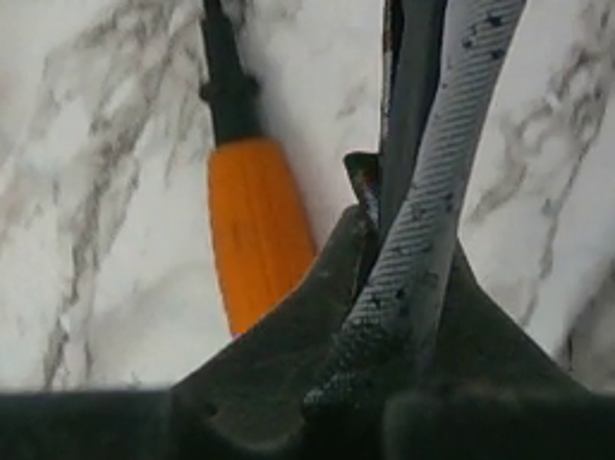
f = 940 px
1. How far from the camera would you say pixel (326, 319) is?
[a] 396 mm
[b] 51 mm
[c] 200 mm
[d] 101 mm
[d] 101 mm
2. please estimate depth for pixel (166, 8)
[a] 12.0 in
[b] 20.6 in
[a] 12.0 in
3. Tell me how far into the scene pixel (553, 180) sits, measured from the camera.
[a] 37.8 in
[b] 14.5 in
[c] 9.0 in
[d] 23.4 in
[c] 9.0 in
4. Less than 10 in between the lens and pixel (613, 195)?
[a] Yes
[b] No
[a] Yes
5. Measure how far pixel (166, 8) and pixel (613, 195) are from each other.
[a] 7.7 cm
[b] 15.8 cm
[b] 15.8 cm
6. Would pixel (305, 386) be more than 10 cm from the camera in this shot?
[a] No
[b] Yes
[a] No
